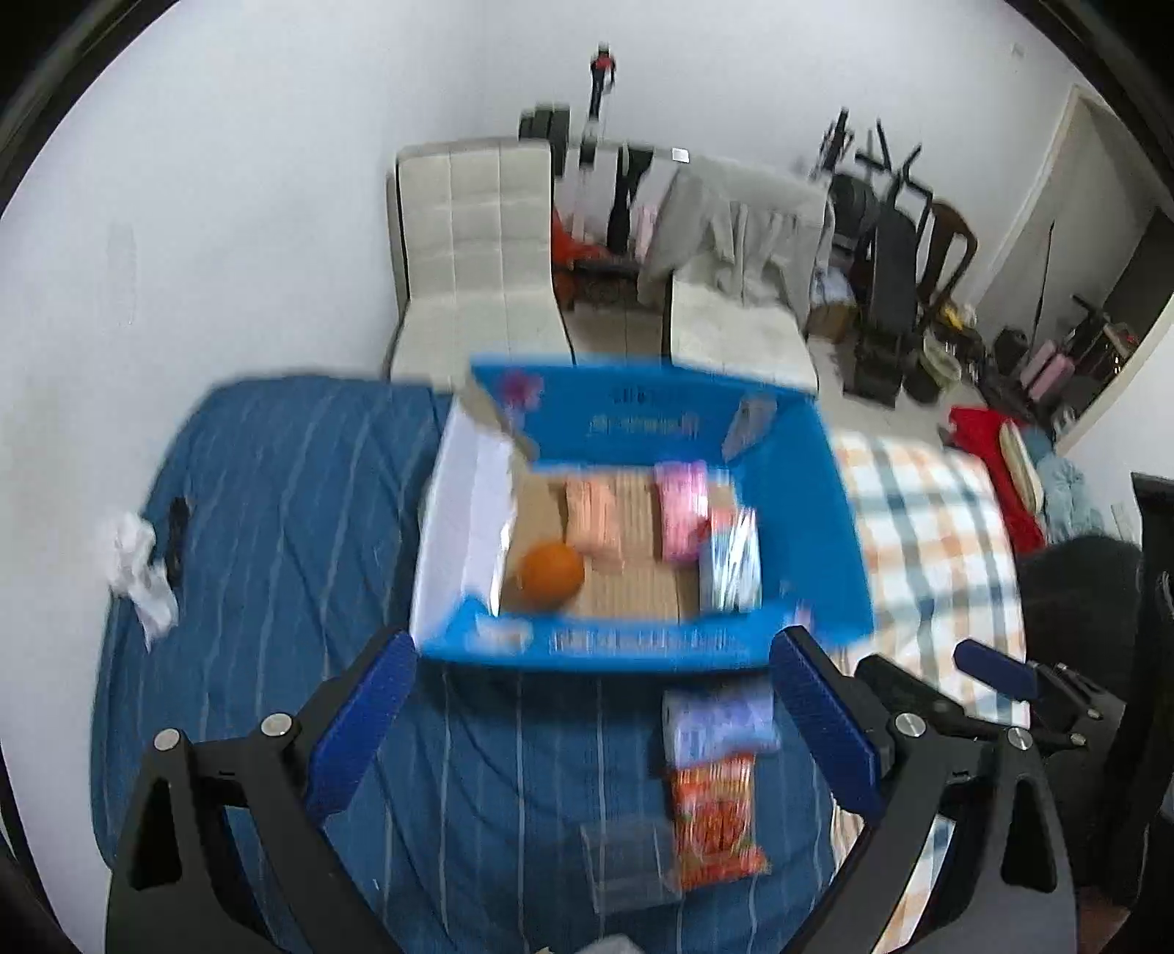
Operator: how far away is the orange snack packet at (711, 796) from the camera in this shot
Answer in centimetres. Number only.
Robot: 28.0
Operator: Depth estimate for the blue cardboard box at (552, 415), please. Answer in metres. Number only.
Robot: 0.420
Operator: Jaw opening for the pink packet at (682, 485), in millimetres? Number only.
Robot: 44
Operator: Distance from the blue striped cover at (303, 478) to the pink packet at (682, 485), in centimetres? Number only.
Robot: 38.4
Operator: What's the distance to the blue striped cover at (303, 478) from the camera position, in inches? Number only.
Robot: 15.7
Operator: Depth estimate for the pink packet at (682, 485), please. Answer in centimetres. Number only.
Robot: 42.1
